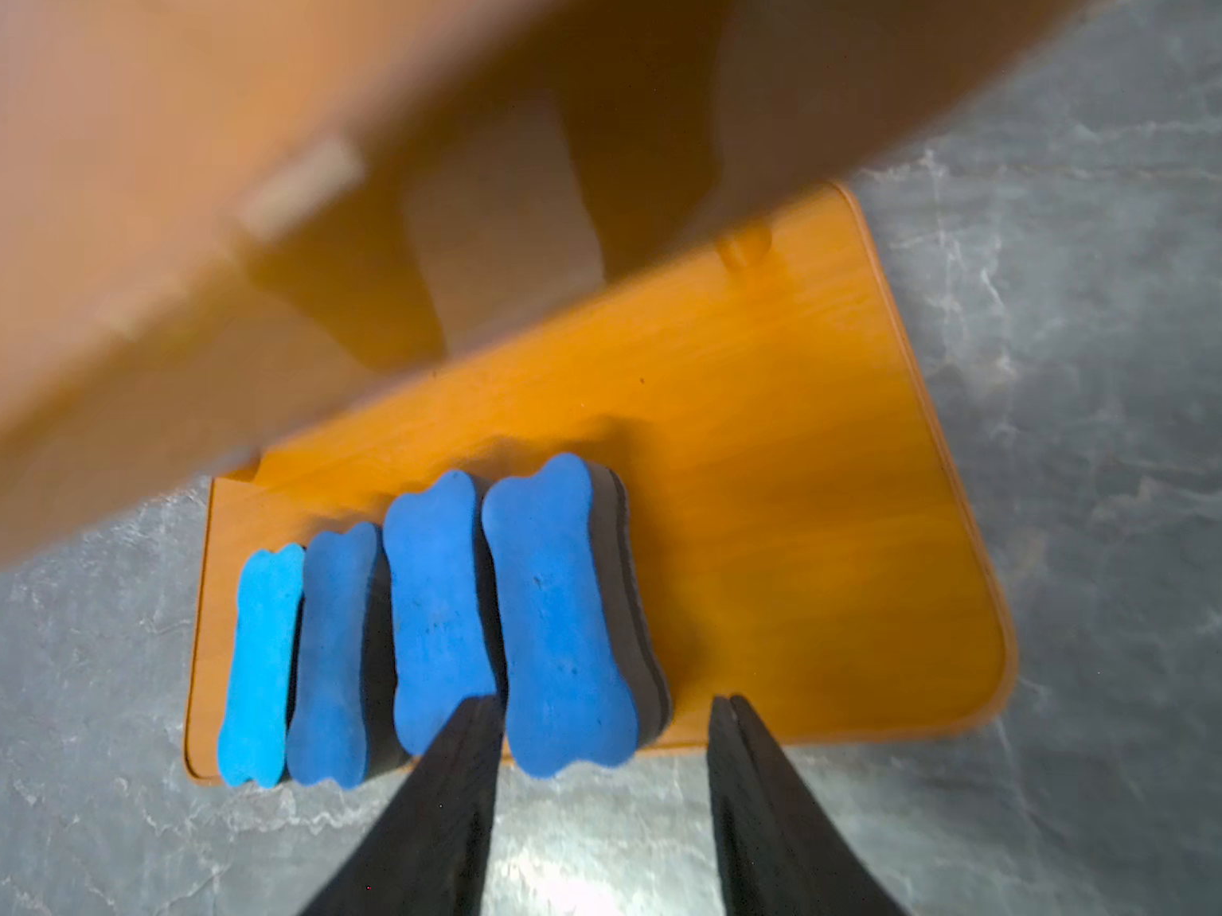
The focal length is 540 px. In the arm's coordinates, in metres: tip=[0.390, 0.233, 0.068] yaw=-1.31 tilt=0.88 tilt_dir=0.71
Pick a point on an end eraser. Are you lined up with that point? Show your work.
End eraser: pixel (566, 622)
Going straight down, the gripper lands at: (655, 709)
Error right in the image ≈ -0.018 m
Error up in the image ≈ 0.016 m
Image right, in the arm's axes = (cos(yaw), sin(yaw)) = (cos(-1.31), sin(-1.31)) = (0.258, -0.966)
Image up, in the arm's axes = (-sin(yaw), cos(yaw)) = (0.966, 0.258)
Move = error right · image right + error up · image up = -0.018 · (0.258, -0.966) + 0.016 · (0.966, 0.258) = (0.011, 0.022) m
Target = tip + move = (0.390, 0.233) + (0.011, 0.022) = (0.401, 0.255) m
Length of the move = √(0.011² + 0.022²) = 0.025 m
Lined up (within 0.02 m)? 0.025 ≥ 0.02, so no
